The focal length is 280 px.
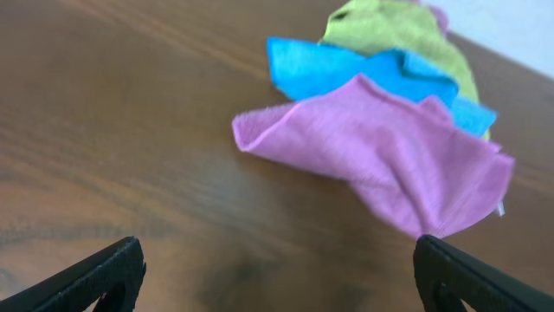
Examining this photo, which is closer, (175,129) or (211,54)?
(175,129)

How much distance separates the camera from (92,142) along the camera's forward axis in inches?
8.38

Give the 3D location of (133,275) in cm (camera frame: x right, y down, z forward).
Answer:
(-4.5, 3.9, 8.9)

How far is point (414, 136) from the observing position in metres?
0.281

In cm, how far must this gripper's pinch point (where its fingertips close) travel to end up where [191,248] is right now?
11.9

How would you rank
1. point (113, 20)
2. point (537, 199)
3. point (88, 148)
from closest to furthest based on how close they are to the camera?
point (88, 148)
point (113, 20)
point (537, 199)

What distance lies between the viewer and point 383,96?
29.6 centimetres

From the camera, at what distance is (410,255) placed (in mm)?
247

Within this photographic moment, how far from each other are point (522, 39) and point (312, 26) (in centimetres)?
45.9

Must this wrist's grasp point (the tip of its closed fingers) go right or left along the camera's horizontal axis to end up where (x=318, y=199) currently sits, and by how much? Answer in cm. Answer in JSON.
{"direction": "right", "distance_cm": 3.9}

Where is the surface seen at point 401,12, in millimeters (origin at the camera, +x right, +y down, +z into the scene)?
(176, -198, 388)

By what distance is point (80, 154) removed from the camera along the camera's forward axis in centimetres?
20.5

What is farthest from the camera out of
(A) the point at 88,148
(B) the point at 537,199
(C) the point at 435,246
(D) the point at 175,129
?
(B) the point at 537,199

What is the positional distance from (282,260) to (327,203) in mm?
67

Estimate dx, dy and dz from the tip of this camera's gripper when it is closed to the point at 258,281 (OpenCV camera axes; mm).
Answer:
(-11, 54, 102)

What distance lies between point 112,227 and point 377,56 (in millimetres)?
322

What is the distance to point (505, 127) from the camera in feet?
1.371

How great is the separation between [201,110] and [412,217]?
0.696 ft

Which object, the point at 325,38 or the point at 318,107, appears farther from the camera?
the point at 325,38

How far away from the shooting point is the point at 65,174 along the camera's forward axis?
195 mm

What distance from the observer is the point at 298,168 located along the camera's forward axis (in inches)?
10.20

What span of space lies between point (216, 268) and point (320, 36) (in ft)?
1.081

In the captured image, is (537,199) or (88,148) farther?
(537,199)

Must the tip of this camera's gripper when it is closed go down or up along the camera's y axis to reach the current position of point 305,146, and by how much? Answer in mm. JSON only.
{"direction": "up", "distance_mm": 42}

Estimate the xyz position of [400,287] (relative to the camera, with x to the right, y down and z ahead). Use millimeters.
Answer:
(103, 108, 228)

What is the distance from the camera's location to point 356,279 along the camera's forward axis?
0.220 metres

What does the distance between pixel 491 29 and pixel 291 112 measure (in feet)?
1.804
